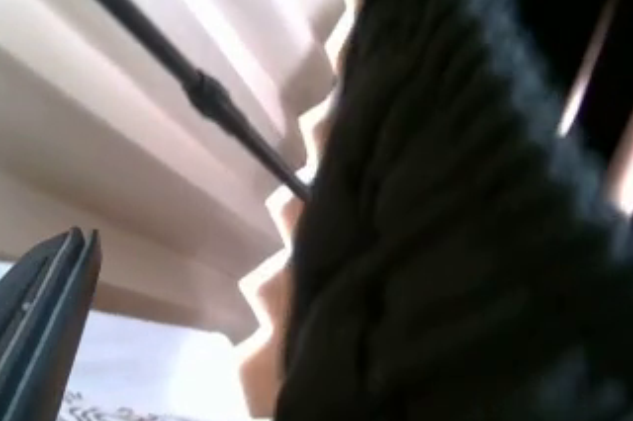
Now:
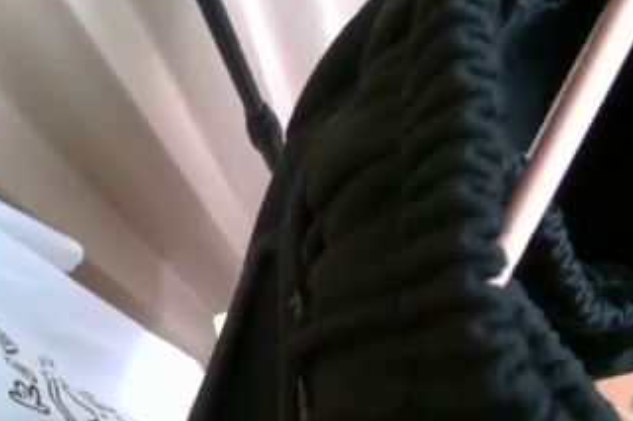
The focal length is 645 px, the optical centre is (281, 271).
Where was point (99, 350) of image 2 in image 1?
[131, 363]
